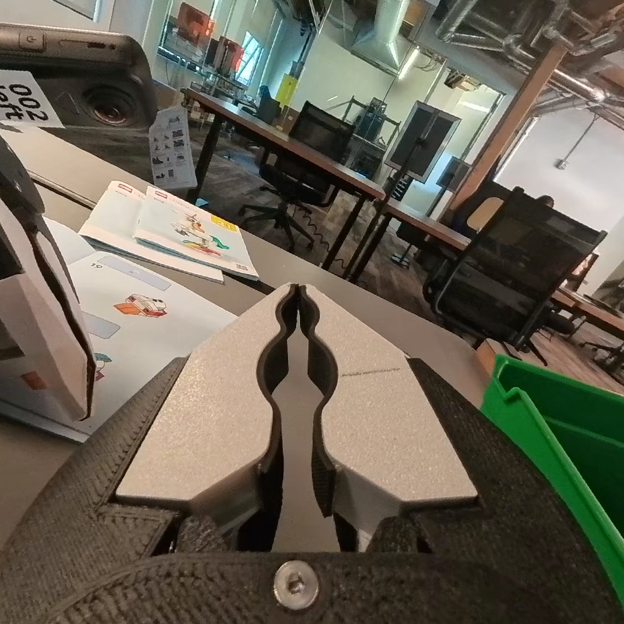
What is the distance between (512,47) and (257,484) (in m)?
5.63

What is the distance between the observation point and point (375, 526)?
0.07 m

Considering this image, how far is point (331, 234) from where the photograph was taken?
13.822 ft

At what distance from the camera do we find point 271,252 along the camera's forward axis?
1.692 ft

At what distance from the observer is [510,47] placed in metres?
4.36

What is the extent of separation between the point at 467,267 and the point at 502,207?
309mm

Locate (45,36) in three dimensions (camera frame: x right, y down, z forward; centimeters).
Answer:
(-12.2, -12.5, 17.2)

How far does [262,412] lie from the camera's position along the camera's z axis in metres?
0.08

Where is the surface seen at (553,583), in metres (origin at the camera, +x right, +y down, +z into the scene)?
(0.034, 0.038, 0.054)

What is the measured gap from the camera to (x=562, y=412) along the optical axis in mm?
213

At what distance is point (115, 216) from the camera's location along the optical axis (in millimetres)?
369

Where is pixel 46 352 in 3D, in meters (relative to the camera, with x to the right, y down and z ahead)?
(-0.107, 0.016, 0.149)

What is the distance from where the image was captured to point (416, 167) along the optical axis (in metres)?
1.89

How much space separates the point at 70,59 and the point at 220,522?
8.20 inches

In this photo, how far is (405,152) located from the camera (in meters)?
1.91
